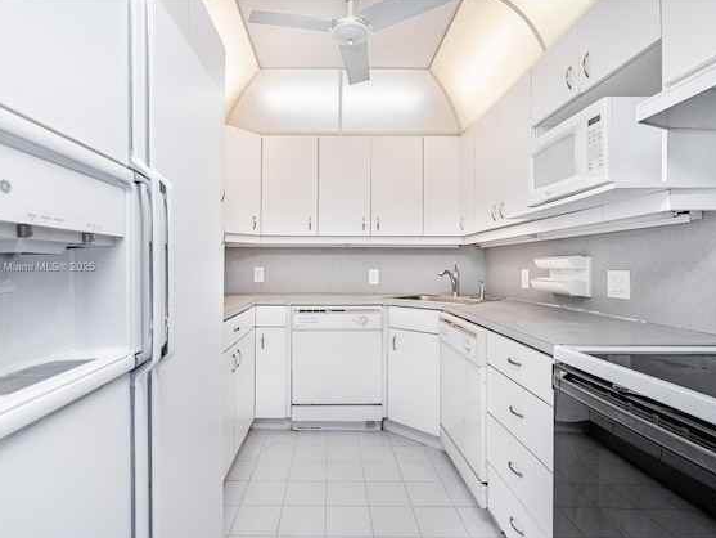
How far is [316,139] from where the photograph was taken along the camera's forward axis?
9.44 feet

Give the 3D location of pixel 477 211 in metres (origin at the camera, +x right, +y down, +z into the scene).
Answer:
(0.80, -0.39, 2.60)

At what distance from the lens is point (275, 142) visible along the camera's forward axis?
9.35 feet

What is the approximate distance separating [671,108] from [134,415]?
1.49 meters

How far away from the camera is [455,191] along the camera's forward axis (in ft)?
9.61

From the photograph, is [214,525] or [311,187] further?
[311,187]

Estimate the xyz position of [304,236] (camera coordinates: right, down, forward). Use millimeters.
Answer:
(-421, -253, 2901)

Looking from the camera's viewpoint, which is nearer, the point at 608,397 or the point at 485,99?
the point at 608,397

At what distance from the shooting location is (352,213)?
291cm

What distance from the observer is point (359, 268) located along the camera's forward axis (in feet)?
10.5

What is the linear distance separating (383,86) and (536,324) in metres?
2.31

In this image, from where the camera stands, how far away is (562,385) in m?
1.11

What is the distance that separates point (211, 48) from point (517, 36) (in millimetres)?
1870

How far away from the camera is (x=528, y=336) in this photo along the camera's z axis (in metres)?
1.36

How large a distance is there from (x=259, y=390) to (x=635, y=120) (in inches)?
95.0

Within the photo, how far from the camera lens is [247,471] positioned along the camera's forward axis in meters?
2.07

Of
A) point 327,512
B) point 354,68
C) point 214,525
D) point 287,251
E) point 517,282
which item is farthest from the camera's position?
point 287,251

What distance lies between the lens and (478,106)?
2.85 m

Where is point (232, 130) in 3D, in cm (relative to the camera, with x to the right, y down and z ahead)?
(-90, -98, 266)

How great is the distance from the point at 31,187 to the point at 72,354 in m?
0.30

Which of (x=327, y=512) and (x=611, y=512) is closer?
(x=611, y=512)

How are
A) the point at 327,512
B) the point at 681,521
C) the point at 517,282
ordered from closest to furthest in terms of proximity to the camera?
the point at 681,521 → the point at 327,512 → the point at 517,282

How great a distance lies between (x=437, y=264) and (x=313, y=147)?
138 cm
